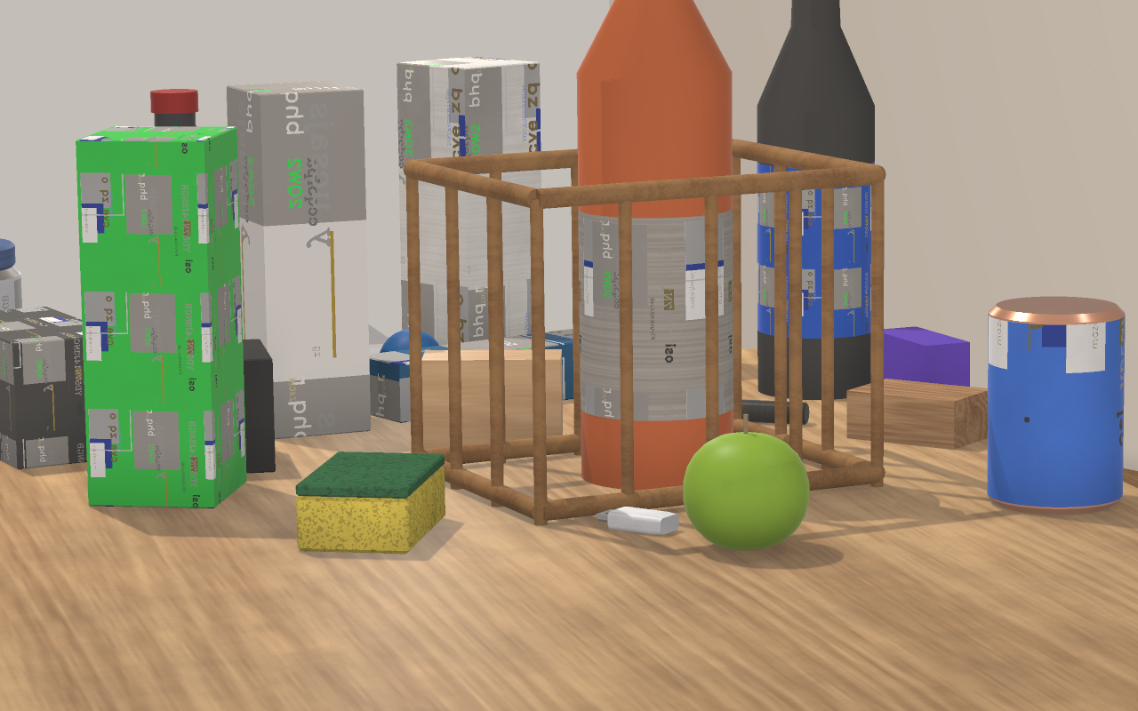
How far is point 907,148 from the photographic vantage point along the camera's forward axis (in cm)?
723.4

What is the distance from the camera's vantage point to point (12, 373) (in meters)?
2.08

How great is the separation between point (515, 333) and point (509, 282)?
35 millimetres

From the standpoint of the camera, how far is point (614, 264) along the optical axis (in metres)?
1.99

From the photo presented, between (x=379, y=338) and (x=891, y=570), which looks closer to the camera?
(x=891, y=570)

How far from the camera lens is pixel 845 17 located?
7335 millimetres

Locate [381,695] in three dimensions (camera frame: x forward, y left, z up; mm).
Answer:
(1566, 83, -150)

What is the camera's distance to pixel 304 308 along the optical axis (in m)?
2.16

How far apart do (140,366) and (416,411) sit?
0.18 metres

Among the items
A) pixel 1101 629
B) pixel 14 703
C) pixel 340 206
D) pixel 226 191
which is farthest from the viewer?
pixel 340 206

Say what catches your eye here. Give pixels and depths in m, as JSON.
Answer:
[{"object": "plug", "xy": [640, 520], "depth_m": 1.887}, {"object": "box", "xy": [41, 388], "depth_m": 2.083}]

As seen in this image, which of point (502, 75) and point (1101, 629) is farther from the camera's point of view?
point (502, 75)

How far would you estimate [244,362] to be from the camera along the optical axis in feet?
6.73

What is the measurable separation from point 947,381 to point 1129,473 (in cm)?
468.8

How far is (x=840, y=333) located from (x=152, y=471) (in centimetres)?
51.4

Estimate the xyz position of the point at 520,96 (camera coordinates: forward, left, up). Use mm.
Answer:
(2323, 32, 170)

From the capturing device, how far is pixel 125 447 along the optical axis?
1.97m

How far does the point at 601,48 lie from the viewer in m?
1.98
